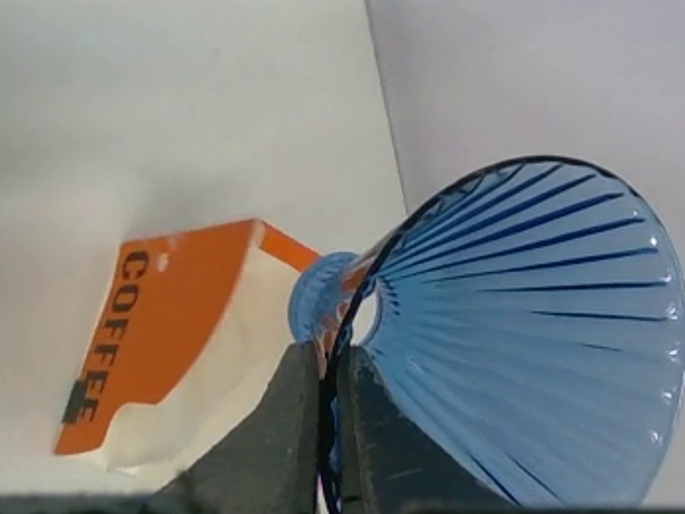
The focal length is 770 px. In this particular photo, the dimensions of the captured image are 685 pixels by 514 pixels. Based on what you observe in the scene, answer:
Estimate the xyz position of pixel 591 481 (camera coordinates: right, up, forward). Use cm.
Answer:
(5.7, -5.1, 17.5)

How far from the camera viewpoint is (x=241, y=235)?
36.4cm

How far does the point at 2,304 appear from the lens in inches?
15.59

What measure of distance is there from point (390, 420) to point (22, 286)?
35.1 cm

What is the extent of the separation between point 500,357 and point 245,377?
20.9 centimetres

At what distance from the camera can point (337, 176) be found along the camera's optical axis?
603 mm

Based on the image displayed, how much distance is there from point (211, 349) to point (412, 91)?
1.196 ft

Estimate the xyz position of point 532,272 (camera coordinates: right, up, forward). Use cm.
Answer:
(4.5, -0.4, 18.2)

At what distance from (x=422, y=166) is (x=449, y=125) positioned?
0.147 feet

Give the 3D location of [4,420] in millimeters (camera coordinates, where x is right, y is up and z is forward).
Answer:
(-174, -84, 392)

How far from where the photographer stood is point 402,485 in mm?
78

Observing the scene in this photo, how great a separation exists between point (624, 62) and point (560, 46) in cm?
5.0

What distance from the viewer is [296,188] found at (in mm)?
567

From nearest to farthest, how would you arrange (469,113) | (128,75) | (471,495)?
(471,495), (128,75), (469,113)

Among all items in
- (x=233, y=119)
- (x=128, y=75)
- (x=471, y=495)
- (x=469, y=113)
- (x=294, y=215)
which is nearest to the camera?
(x=471, y=495)

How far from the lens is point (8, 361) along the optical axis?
39.6 cm

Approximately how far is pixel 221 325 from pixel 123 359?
0.261ft

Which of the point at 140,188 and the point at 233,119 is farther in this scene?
the point at 233,119

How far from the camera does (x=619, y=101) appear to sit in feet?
1.772

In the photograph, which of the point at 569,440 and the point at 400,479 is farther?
the point at 569,440

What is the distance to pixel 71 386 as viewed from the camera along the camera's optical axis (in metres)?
0.422

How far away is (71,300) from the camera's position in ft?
1.397

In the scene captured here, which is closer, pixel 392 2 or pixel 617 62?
pixel 617 62
